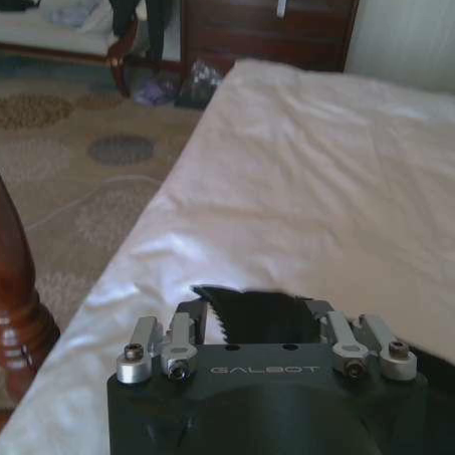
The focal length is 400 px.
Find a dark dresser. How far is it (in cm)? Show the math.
Pixel: (231, 23)
Edge pixels: (183, 22), (354, 22)
Size in pixels = 354 − 183 = 171 px
Actual size ≈ 114.1 cm
Distance from the camera = focal length × actual size ÷ size in pixels = 400 × 114.1 ÷ 171 = 266.9 cm
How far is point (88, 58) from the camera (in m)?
2.661
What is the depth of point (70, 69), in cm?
316.1
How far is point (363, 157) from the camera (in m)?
0.885
